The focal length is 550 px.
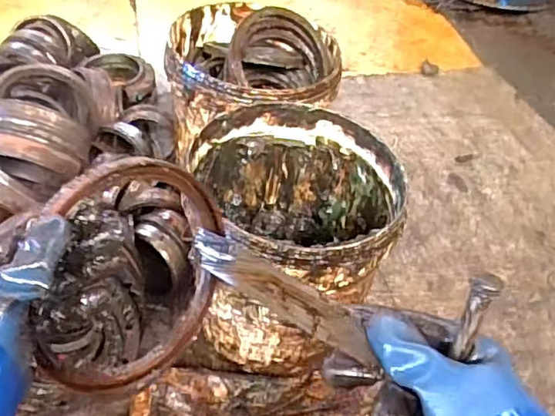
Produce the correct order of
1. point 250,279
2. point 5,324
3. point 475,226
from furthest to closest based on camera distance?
1. point 475,226
2. point 250,279
3. point 5,324

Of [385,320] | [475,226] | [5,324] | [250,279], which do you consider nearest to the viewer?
[5,324]

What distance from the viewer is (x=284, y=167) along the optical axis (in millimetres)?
901

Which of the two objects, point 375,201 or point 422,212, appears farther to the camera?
point 422,212

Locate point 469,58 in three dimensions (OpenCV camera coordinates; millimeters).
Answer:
(519, -407, 1488)

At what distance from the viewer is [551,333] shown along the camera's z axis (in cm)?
94.2

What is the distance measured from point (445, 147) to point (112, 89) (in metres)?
0.737

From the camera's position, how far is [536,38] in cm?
160.0

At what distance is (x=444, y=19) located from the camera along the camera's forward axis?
5.264ft

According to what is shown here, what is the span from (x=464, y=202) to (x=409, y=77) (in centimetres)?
42.8

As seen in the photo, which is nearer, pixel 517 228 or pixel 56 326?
pixel 56 326

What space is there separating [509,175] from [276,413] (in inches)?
29.59

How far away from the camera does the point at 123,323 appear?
2.503 ft

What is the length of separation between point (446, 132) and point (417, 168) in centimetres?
14.7

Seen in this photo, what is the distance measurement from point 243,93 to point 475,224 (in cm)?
57.9

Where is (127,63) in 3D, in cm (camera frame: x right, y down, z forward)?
(-33.6, -32.4, 123.0)

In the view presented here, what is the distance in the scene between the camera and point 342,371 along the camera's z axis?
382mm

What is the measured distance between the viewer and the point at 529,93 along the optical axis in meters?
1.423

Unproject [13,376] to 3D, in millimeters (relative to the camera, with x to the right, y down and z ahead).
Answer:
(-153, 98, 318)

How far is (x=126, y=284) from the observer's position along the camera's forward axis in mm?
769

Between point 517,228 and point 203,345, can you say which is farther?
point 517,228

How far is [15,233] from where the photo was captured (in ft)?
1.161

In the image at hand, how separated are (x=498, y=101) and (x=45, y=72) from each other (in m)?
1.056
